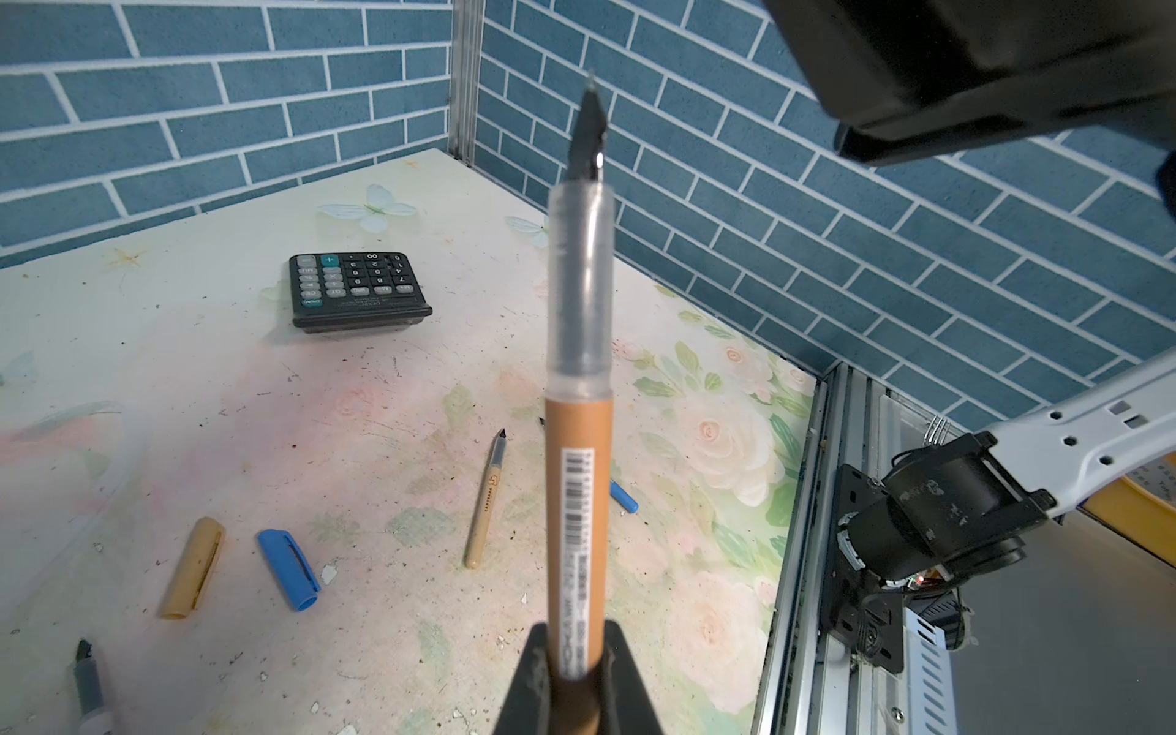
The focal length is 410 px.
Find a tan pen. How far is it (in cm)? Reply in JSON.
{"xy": [485, 502], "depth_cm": 34.1}
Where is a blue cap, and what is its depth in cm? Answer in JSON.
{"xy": [289, 569], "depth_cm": 27.5}
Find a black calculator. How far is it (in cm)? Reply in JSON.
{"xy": [357, 290], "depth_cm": 42.2}
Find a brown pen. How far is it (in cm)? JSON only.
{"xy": [579, 459], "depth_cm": 7.1}
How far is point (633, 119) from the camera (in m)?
0.60
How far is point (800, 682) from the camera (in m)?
0.33
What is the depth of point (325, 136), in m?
0.55
